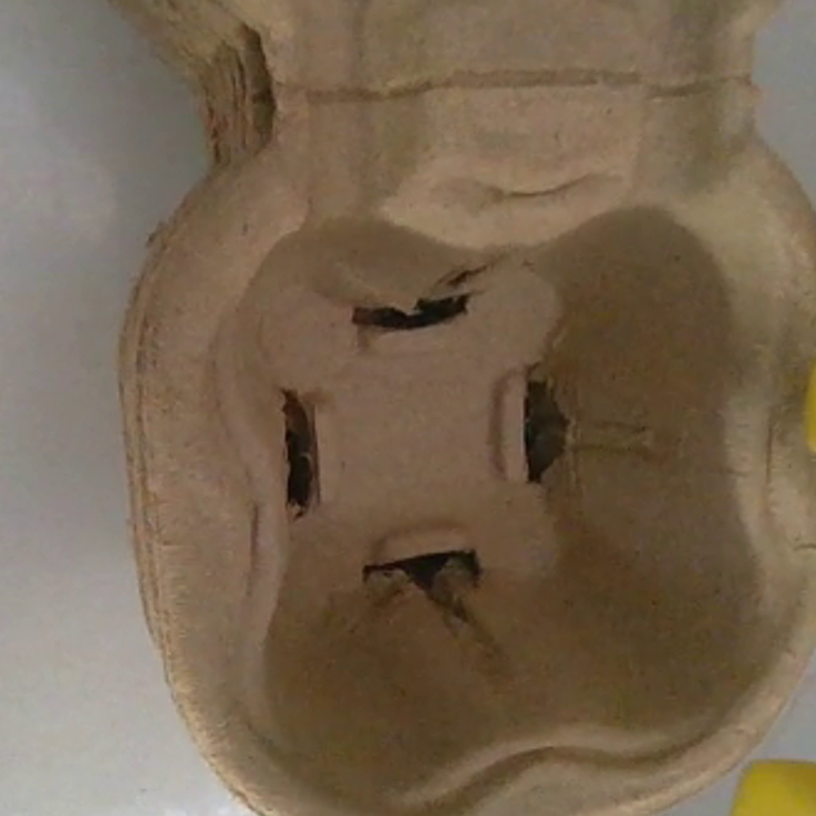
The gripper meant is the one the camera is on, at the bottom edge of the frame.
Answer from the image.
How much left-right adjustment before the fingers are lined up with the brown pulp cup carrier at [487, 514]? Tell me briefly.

From here, 3.7 cm right.

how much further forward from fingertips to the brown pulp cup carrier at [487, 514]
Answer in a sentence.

It's 8.9 cm.

